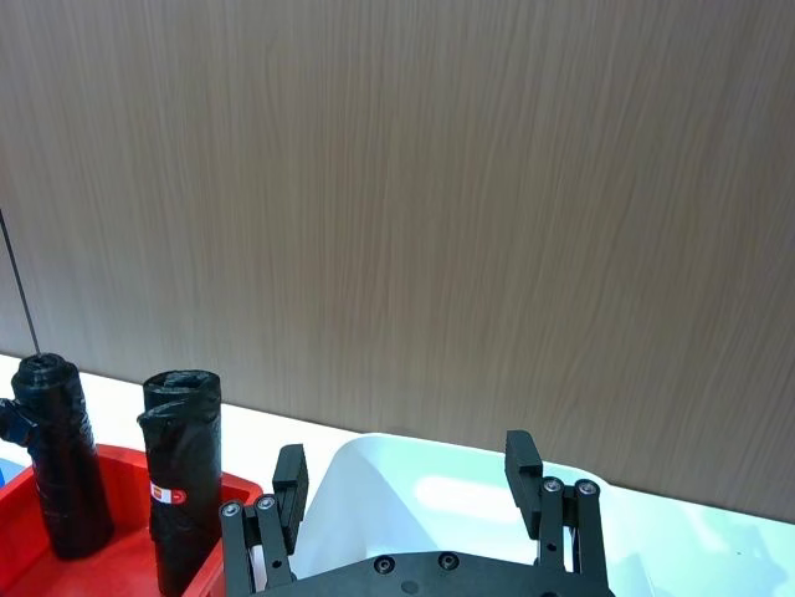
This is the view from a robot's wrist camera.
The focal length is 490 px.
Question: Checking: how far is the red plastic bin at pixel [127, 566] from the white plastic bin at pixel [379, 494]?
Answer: Approximately 19.9 cm

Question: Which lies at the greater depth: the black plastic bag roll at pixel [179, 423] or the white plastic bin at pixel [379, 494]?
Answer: The white plastic bin

